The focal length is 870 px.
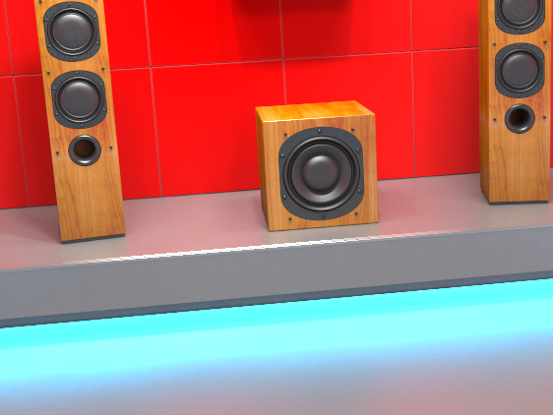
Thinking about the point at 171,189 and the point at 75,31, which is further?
the point at 171,189

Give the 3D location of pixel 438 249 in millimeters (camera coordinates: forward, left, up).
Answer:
(2691, -501, -129)

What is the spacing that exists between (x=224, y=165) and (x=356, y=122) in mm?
777

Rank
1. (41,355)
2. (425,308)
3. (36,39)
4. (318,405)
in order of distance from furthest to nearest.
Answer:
(36,39)
(425,308)
(41,355)
(318,405)

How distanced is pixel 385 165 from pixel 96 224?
1.19 metres

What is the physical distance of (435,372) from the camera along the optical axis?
7.60 ft

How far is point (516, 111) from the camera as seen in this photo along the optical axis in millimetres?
3108

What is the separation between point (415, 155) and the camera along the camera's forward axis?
11.3 ft

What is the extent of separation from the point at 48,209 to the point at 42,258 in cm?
64

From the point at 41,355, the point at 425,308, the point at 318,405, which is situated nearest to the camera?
the point at 318,405

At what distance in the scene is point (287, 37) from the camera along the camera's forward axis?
328cm

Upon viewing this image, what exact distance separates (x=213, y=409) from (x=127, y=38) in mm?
1577

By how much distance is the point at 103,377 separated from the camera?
7.95 ft

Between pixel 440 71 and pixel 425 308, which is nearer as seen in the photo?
pixel 425 308

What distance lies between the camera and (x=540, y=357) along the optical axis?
2.36 m

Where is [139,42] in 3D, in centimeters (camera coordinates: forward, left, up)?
(323, 51, 61)

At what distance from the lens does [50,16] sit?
265cm

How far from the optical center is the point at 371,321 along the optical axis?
8.83 feet

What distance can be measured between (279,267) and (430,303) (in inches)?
20.5

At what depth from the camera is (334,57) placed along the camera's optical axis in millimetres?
3308

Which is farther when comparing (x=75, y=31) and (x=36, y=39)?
(x=36, y=39)

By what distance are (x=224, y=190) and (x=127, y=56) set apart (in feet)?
2.06

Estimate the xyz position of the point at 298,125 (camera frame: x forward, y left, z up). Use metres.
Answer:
(2.74, -0.07, 0.26)
